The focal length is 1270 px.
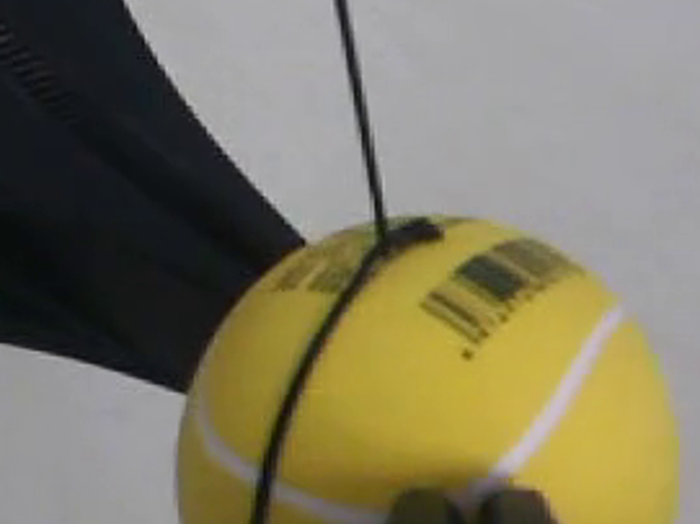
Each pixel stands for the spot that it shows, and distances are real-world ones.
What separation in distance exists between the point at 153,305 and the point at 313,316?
1.54 inches

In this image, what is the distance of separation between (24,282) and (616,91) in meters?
0.355

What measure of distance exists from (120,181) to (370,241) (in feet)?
0.130

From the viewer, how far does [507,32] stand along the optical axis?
54.2 centimetres

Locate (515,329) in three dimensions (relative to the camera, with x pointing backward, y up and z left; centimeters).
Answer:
(-12.1, -0.6, -1.6)

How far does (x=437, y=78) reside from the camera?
0.514 metres

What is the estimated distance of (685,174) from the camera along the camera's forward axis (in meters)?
0.436

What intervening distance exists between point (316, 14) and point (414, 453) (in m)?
0.480

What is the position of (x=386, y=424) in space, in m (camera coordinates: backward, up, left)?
(-0.116, -0.015, -0.003)

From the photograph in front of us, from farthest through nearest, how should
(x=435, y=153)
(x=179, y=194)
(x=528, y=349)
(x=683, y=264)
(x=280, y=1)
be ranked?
(x=280, y=1) > (x=435, y=153) > (x=683, y=264) > (x=179, y=194) > (x=528, y=349)

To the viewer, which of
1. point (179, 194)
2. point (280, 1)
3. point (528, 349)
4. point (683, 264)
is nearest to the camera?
point (528, 349)

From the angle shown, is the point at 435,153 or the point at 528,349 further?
the point at 435,153

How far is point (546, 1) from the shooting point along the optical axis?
56.4 cm

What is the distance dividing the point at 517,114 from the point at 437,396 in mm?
377

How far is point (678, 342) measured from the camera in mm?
364

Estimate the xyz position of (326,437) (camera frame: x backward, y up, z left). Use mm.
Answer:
(-118, -16, 2)

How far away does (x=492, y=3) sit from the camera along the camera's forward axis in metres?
0.568

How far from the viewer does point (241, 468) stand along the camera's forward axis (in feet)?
0.403

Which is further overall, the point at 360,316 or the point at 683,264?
the point at 683,264

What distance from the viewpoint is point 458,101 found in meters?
0.496

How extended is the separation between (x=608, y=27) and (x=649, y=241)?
0.161m

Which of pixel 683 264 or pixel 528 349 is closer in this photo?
pixel 528 349

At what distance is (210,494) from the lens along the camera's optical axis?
127 mm
